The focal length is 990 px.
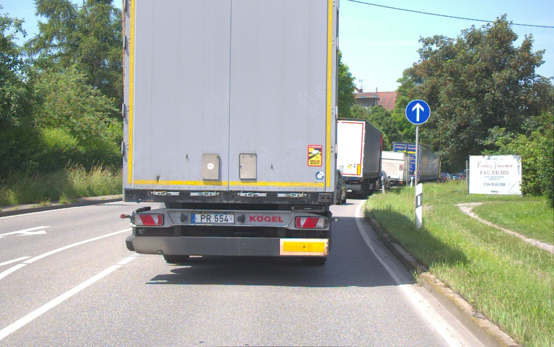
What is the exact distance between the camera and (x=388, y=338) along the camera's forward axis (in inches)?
336

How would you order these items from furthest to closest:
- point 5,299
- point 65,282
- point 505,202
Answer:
point 505,202 > point 65,282 > point 5,299

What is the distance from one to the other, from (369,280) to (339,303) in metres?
1.86

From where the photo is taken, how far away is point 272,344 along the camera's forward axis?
8.24 metres

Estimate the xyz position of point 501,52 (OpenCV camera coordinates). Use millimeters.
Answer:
(10990, -5649, 48050)

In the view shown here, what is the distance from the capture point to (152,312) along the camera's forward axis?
993cm

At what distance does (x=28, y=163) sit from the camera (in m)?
32.4

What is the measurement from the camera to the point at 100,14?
56.2 meters

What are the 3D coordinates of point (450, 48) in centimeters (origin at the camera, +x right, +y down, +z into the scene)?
(1021, -704, 5759)

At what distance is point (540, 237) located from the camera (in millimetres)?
24526

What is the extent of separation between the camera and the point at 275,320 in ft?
31.4

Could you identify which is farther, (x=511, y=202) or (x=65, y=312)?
(x=511, y=202)

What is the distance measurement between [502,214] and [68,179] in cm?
1482

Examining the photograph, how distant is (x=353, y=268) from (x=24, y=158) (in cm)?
2021

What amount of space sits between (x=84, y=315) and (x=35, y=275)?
3.51 meters

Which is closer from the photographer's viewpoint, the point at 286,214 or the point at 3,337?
the point at 3,337

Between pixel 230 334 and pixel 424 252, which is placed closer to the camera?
pixel 230 334

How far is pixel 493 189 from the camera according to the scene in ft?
149

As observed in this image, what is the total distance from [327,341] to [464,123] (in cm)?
4133

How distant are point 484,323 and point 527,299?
1245 mm

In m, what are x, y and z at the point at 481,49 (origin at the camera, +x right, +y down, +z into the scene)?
(10.53, -6.07, 50.46)

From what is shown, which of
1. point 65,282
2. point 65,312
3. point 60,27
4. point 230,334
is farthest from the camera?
point 60,27

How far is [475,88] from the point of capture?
4986 cm
